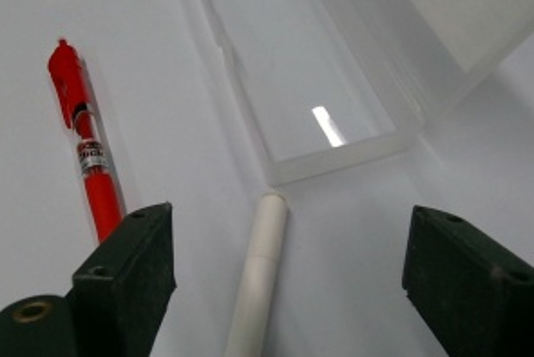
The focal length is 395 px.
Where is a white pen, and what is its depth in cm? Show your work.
Position in the image: (252, 301)
Endpoints: (236, 303), (269, 310)
Span in pixels = √((269 − 236)² + (310 − 303)²) = 34 px
Physical span ≈ 1.3 cm
Depth = focal length × physical span ÷ span in pixels = 395 × 1.3 ÷ 34 = 15.1 cm
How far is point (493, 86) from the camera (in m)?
0.196
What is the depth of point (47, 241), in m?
0.167
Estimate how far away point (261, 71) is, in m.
0.206
